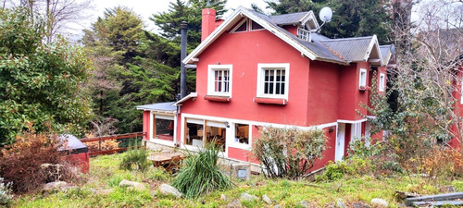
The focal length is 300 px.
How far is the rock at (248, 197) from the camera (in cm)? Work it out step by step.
Opposite edges: (240, 195), (258, 198)
True size ≈ 33.2 cm
Apparent size = √((258 - 240)² + (198 - 195)²) = 18 px
Depth = focal length × true size / apparent size = 300 × 33.2 / 18 = 553.3 cm
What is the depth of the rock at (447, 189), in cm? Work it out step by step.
Opposite edges: (438, 189), (455, 188)
True size ≈ 32.6 cm
Apparent size = √((455 - 438)² + (189 - 188)²) = 17 px
Depth = focal length × true size / apparent size = 300 × 32.6 / 17 = 575.3 cm
